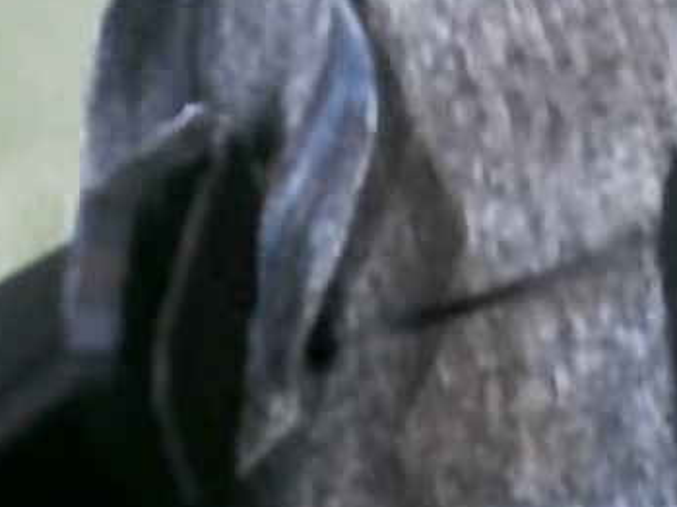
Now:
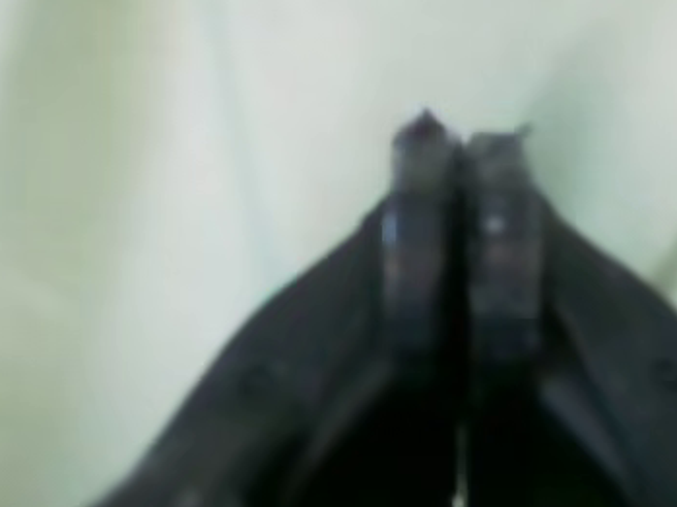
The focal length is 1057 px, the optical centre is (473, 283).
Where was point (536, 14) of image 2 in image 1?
out of view
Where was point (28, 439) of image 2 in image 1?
out of view
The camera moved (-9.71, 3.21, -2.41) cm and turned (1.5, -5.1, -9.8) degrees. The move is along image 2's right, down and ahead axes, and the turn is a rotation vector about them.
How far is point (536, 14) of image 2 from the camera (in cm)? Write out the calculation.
Same point in image 1: out of view, so can't triangulate
Depth ≈ 18.2 cm
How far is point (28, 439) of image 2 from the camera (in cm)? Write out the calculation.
Same point in image 1: out of view, so can't triangulate
Depth ≈ 19.3 cm
